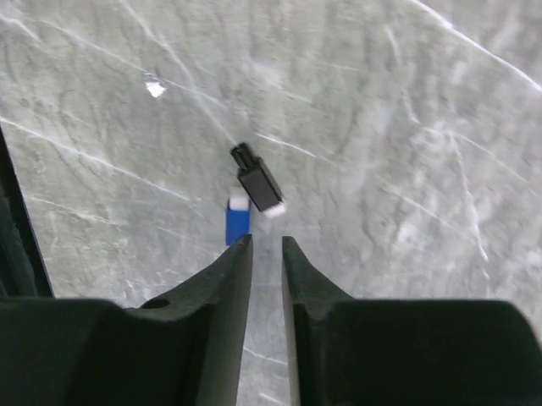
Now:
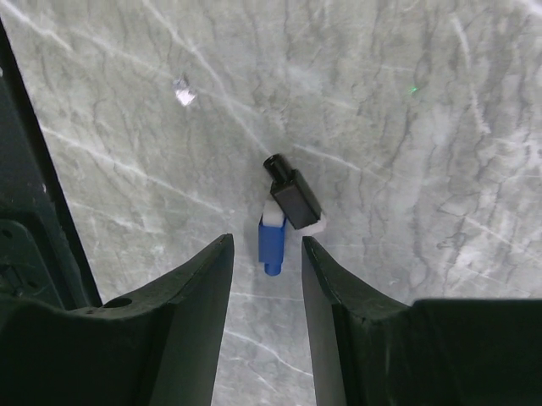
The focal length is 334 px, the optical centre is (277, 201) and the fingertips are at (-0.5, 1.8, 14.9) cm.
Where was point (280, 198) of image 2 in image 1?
[247, 183]
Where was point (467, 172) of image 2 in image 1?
[403, 157]
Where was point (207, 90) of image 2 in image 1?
[178, 83]
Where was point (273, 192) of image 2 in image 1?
[241, 178]
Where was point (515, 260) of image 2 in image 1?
[443, 233]
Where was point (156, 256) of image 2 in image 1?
[119, 249]
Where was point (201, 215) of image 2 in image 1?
[167, 204]
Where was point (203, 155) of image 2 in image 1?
[172, 145]
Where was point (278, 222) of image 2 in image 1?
[244, 206]
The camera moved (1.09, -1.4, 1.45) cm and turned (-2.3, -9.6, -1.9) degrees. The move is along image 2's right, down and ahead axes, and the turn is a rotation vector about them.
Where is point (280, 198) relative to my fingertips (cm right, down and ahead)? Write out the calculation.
In image 1: (247, 183)
Lens distortion: small
With the camera's turn undone = (247, 183) rotated by (2.3, 9.6, 1.9) degrees = (304, 169)
Disparity in y = 169 − 198 = -29 px
Pixels from centre = 169 − 201 = -32 px
Depth = (focal length × move down − pixels from centre × move ahead) / disparity = (334 × (-1.4) − (-32) × 1.45) / (-29) = (-467.6 − (-46.4)) / (-29) = -421.2 / (-29) = 14.5 cm
Right of the camera = (x − centre x) × depth / focal length = (280 − 277) × 14.5 / 334 = 0.1 cm
Down from the camera = (y − centre y) × depth / focal length = (198 − 201) × 14.5 / 334 = -0.1 cm
Offset = (right, down, depth) − fingertips = (0.1, -0.1, 14.5) − (-0.5, 1.8, 14.9) = (0.6, -1.9, -0.4) cm
Between the fingers? maybe
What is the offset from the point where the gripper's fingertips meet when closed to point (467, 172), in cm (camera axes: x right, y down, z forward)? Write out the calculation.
In image 1: (403, 157)
Lens distortion: small
With the camera's turn undone = (403, 157) rotated by (2.3, 9.6, 1.9) degrees = (475, 145)
Disparity in y = 145 − 172 = -27 px
Pixels from centre = 145 − 201 = -56 px
Depth = (focal length × move down − pixels from centre × move ahead) / disparity = (334 × (-1.4) − (-56) × 1.45) / (-27) = (-467.6 − (-81.2)) / (-27) = -386.4 / (-27) = 14.3 cm
Right of the camera = (x − centre x) × depth / focal length = (467 − 277) × 14.3 / 334 = 8.1 cm
Down from the camera = (y − centre y) × depth / focal length = (172 − 201) × 14.3 / 334 = -1.2 cm
Offset = (right, down, depth) − fingertips = (8.1, -1.2, 14.3) − (-0.5, 1.8, 14.9) = (8.6, -3.0, -0.6) cm
Between the fingers? no
